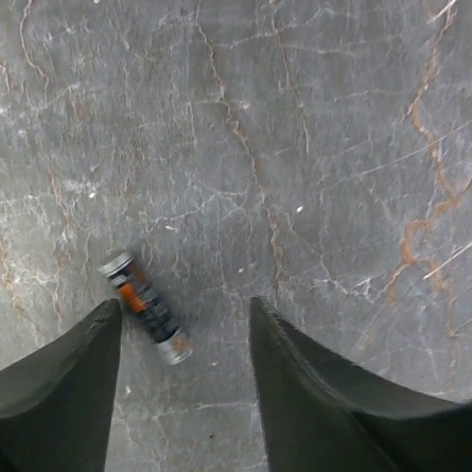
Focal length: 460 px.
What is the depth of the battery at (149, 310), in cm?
16.3
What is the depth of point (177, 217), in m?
0.154
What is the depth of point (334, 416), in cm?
6.2
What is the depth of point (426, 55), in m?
0.154
